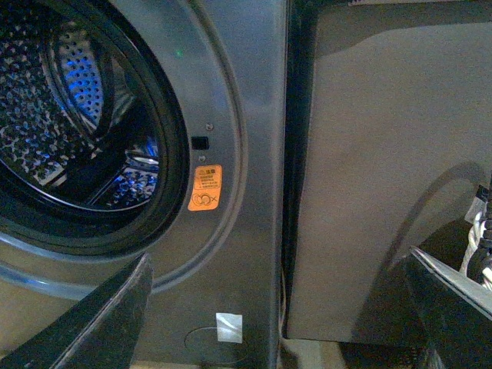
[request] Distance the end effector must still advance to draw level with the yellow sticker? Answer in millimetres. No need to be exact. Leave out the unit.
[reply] 229
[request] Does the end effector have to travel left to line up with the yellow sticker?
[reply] yes
